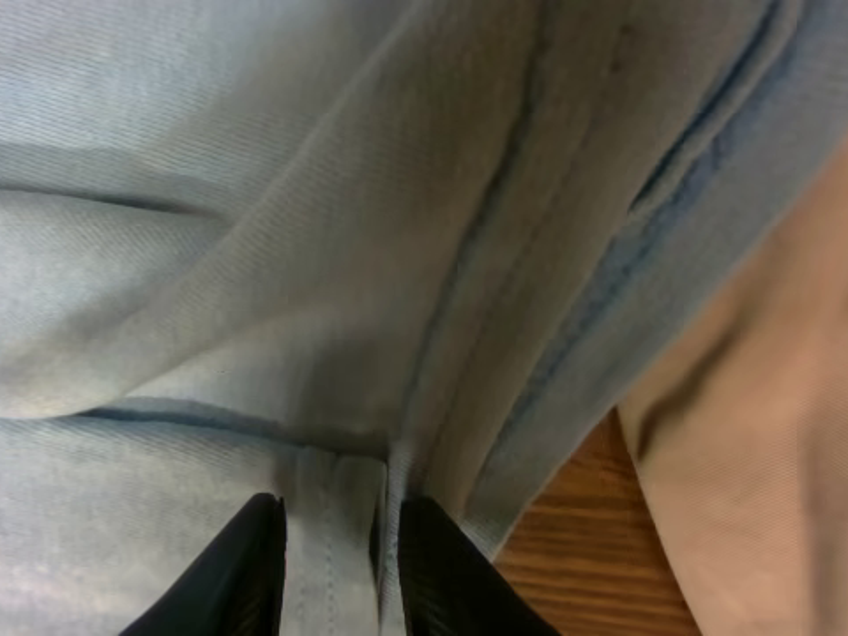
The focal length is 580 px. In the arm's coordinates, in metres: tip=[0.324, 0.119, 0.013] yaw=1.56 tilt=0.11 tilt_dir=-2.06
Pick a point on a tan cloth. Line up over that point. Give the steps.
Tan cloth: pixel (765, 412)
Spot straight below the gripper: (343, 489)
Gap right in the image ≈ 0.068 m
Gap up in the image ≈ 0.020 m
Image right, in the arm's axes = (cos(yaw), sin(yaw)) = (cos(1.56), sin(1.56)) = (0.011, 1.000)
Image up, in the arm's axes = (-sin(yaw), cos(yaw)) = (-1.000, 0.011)
Move = gap right · image right + gap up · image up = 0.068 · (0.011, 1.000) + 0.020 · (-1.000, 0.011) = (-0.019, 0.068) m
Goal = tip + move = (0.324, 0.119) + (-0.019, 0.068) = (0.305, 0.187) m
Distance to move = √((-0.019)² + 0.068²) = 0.071 m
Lined up before the move (within 0.02 m)? 0.071 ≥ 0.02, so no
